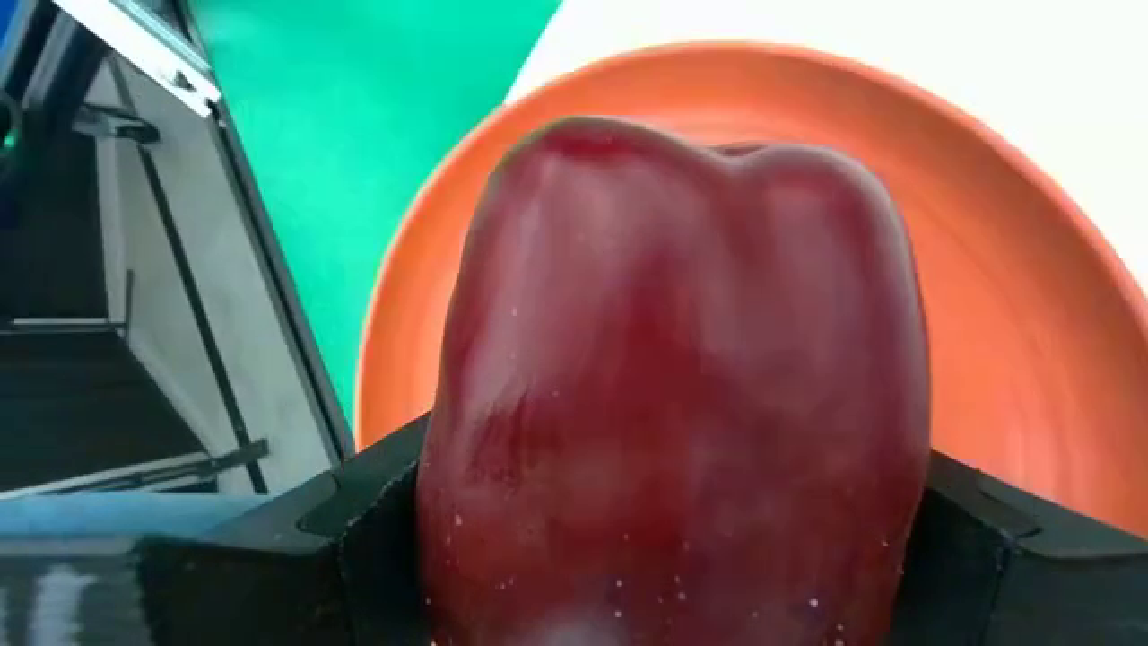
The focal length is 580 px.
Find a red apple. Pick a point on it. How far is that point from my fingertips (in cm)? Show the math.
Where the fingertips would meet: pixel (633, 424), depth ≈ 10.9 cm
Red apple: pixel (675, 454), depth ≈ 6.0 cm
Ahead = object depth - fingertip depth = 6.0 - 10.9 = -4.9 cm
Right of the fingertips ≈ 0.0 cm
Down from the fingertips ≈ -0.5 cm
Distance = sqrt(ahead^2 + right^2 + down^2) = sqrt((-4.9)^2 + 0.0^2 + (-0.5)^2) = 4.9 cm
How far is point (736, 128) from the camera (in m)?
0.143
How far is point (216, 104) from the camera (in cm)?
30.0
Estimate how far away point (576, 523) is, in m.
0.061
